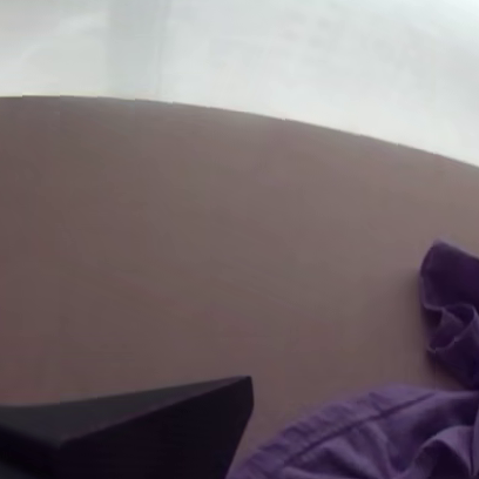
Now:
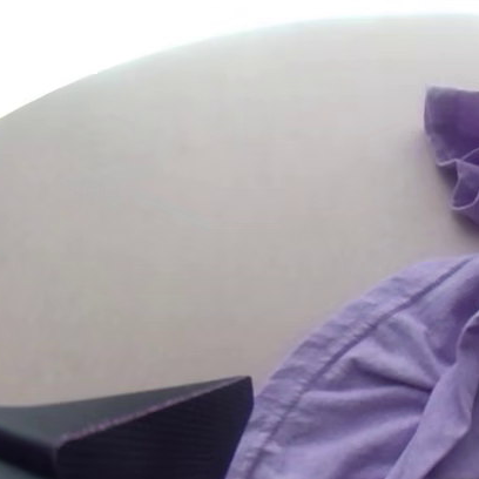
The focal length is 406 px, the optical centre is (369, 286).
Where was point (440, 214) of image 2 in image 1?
[416, 349]
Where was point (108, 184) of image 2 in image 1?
[145, 226]
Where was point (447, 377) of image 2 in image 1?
out of view
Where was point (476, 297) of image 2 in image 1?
[431, 424]
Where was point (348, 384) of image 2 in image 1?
[319, 468]
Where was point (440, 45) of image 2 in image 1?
[450, 195]
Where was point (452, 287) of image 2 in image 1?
[415, 412]
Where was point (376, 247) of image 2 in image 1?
[362, 364]
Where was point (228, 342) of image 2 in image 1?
hidden
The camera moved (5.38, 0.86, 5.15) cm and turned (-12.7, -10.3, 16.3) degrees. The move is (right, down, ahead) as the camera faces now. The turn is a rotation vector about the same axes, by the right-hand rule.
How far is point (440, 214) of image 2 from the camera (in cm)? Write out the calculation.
Match in image 1: (416, 349)
Lens distortion: small
With the camera's turn undone = (416, 349) rotated by (12.7, 10.3, -16.3) degrees = (495, 233)
Parallax in x = 495 − 440 = 55 px
Pixels from centre = 495 − 369 = 126 px
Depth = (focal length × move right − pixels from centre × move ahead) / parallax = (406 × 5.38 − 126 × 5.15) / 55 = (2184.28 − 648.9) / 55 = 1535.38 / 55 = 27.9 cm
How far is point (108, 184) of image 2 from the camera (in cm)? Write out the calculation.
Match in image 1: (145, 226)
Lens distortion: too large to triangulate
Estimated depth ≈ 25.3 cm
